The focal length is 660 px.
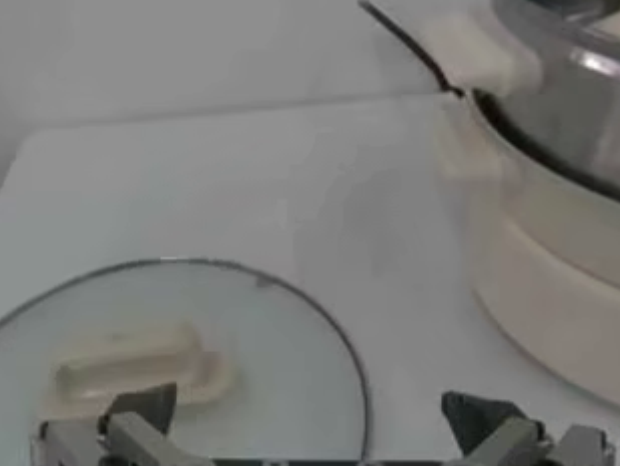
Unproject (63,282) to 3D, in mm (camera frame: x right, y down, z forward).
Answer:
(-189, 38, 493)

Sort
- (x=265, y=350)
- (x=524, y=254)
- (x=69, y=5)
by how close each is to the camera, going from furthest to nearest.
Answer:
(x=69, y=5) → (x=265, y=350) → (x=524, y=254)

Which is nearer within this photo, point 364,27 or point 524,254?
point 524,254

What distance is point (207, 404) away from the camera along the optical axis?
1.344ft

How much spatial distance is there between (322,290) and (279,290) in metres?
0.033

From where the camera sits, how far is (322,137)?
66.1 centimetres

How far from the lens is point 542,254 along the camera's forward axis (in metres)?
0.397

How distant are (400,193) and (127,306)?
0.256m

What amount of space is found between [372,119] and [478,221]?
26.0 centimetres

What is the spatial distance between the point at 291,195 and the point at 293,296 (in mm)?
132

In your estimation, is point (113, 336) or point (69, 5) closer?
point (113, 336)

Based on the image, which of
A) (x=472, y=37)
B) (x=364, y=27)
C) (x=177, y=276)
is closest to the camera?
(x=472, y=37)

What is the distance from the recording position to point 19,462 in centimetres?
37.7

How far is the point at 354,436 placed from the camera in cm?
39.3

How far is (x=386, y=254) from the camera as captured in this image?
1.733 ft

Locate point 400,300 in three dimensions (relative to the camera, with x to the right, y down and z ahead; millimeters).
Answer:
(65, 50, 489)

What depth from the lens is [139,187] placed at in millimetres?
603

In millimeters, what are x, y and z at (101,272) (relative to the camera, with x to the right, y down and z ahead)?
(-162, 30, 501)

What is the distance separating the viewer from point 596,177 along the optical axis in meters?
0.341

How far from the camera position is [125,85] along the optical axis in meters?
0.672

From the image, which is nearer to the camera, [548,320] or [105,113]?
[548,320]

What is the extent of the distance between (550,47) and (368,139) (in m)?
0.334

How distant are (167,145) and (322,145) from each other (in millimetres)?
155
